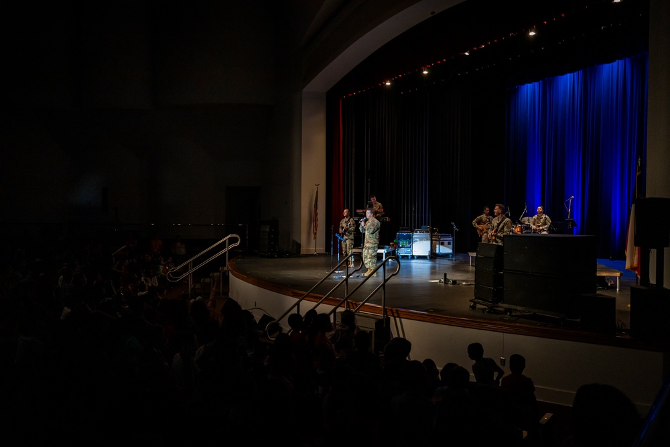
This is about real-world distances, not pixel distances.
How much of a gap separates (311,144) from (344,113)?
1.33 meters

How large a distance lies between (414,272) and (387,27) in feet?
17.1

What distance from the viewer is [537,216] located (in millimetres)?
11688

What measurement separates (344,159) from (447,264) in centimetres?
459

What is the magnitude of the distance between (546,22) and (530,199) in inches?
282

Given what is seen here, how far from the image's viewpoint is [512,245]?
669cm

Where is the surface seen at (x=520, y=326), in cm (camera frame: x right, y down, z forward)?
(203, 112, 599)

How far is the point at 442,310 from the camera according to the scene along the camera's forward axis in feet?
23.0

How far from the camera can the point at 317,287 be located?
908 centimetres

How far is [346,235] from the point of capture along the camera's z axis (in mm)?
11727

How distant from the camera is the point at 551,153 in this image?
47.2ft

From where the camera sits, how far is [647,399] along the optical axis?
5.30 m

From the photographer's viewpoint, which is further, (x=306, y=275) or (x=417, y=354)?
(x=306, y=275)

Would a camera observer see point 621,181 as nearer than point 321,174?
Yes

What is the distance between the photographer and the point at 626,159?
12.8 meters

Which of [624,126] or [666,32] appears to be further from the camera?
[624,126]

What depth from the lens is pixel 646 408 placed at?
210 inches

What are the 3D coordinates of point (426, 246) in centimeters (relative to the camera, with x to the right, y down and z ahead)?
(249, 64, 1490)

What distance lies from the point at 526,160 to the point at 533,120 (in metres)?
1.09

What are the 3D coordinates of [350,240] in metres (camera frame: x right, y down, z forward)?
(0.34, 0.37, 11.78)

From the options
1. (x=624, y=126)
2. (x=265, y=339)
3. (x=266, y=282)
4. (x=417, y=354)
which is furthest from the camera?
(x=624, y=126)

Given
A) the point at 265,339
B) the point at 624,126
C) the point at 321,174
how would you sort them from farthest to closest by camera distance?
the point at 321,174 > the point at 624,126 > the point at 265,339

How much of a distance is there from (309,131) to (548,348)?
11.3m
